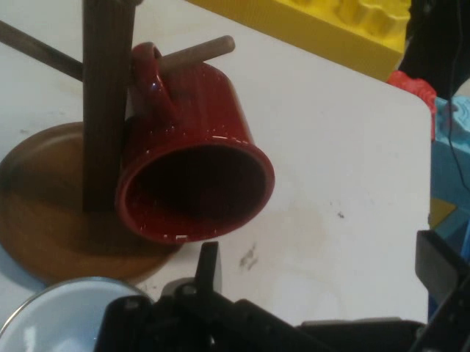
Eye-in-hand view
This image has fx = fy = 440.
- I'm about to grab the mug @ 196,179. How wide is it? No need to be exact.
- about 0.09 m
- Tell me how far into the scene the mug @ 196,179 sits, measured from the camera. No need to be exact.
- about 0.33 m
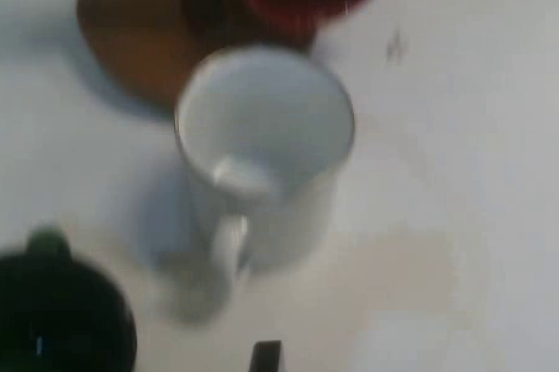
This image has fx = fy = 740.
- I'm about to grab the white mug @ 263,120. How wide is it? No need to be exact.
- about 0.08 m
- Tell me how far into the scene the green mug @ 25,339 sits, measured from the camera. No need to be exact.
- about 0.35 m
